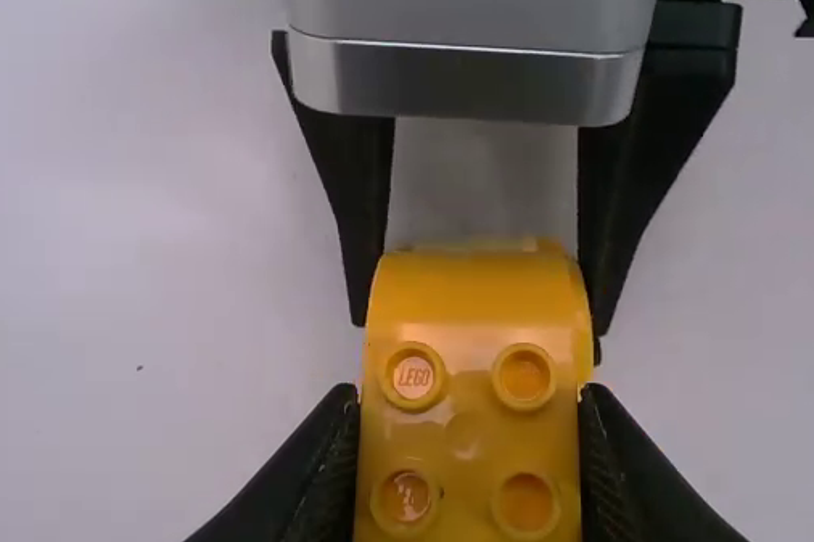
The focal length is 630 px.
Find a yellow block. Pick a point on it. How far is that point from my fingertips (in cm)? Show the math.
Where the fingertips would meet: at (462, 422), depth: about 9.5 cm
Yellow block: at (470, 447), depth: about 8.6 cm
Ahead = object depth - fingertip depth = 8.6 - 9.5 = -0.9 cm
Right of the fingertips: about 0.1 cm
Down from the fingertips: about 0.0 cm
Distance = sqrt(ahead^2 + right^2 + down^2) = sqrt((-0.9)^2 + 0.1^2 + 0.0^2) = 0.9 cm
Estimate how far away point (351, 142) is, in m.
0.137
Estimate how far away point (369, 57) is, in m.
0.086
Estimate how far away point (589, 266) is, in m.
0.154
